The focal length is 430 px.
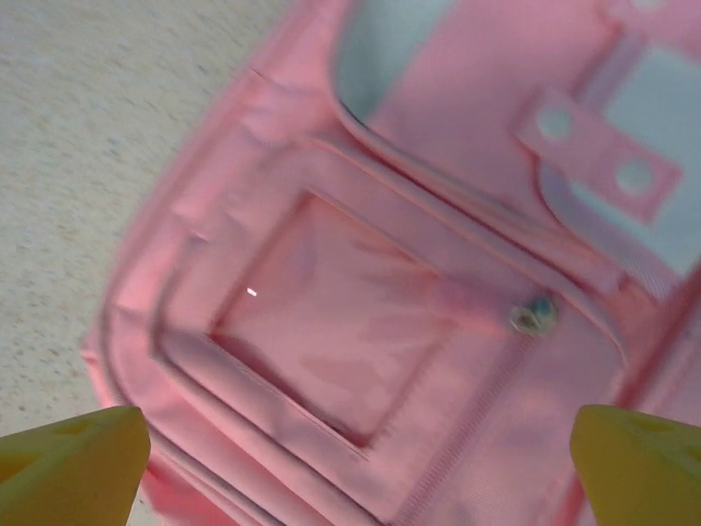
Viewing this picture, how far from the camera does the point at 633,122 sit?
0.15 meters

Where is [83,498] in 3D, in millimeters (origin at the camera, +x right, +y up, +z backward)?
(-47, -40, -74)

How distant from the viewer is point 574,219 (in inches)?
5.99

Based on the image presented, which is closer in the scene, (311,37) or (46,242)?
(311,37)

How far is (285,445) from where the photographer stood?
156 mm

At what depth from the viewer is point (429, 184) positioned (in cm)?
16.2

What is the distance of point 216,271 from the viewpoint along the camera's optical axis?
0.554 ft

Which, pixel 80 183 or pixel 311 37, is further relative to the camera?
pixel 80 183

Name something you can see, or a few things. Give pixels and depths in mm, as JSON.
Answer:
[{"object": "bag", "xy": [362, 329], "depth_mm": 160}]

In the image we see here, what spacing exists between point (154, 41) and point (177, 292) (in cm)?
21.1

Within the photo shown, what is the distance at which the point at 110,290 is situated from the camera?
175mm

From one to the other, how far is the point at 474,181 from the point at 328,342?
0.08m

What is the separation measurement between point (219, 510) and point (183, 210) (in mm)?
122

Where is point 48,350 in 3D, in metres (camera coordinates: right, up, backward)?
(-0.194, -0.053, -0.271)

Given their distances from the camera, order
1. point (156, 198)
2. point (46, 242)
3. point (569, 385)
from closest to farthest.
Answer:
point (569, 385), point (156, 198), point (46, 242)

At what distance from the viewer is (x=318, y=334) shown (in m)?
0.16

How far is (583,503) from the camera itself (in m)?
0.14

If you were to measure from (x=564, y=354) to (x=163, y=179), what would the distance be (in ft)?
0.58
